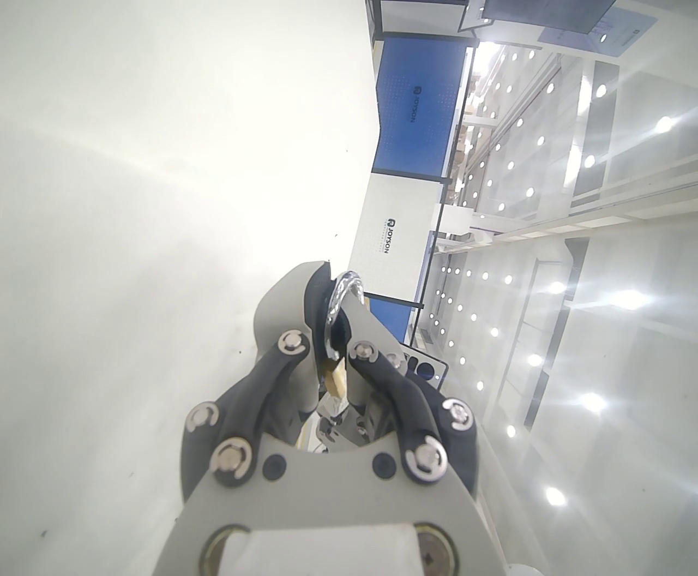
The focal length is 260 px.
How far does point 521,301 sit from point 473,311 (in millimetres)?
1391

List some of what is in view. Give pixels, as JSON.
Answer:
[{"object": "silver-shackled brass padlock", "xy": [336, 377]}]

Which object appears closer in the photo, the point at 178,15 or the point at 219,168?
the point at 178,15

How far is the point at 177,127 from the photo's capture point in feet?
0.353

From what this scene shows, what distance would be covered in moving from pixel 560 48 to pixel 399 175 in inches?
76.57

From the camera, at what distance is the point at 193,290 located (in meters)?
0.140

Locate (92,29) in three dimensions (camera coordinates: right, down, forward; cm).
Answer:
(-7.5, -7.8, 6.7)

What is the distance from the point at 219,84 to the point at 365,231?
9.814ft

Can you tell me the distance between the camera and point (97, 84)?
0.244ft

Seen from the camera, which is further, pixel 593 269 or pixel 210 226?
pixel 593 269

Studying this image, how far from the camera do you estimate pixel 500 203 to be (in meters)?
5.398

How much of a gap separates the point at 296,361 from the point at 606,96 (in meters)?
5.308

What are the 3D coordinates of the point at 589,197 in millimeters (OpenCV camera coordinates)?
(3531, -1276, 3458)

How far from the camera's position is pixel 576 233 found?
3.842 m

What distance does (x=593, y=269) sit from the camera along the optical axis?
3526mm

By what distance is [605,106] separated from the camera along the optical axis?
3.080 meters

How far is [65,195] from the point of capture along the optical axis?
0.074m

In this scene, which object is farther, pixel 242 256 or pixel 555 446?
pixel 555 446
